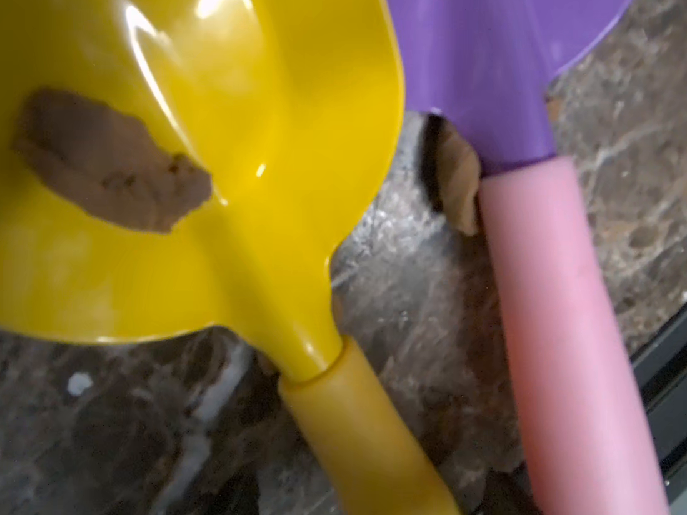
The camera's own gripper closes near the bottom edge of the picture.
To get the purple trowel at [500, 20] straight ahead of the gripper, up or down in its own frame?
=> Up.
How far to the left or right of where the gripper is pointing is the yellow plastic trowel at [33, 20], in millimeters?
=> Left by 47 mm.
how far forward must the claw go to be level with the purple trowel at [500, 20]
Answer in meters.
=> Approx. 0.020 m.
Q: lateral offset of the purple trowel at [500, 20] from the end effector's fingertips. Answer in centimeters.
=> Right by 2.4 cm.
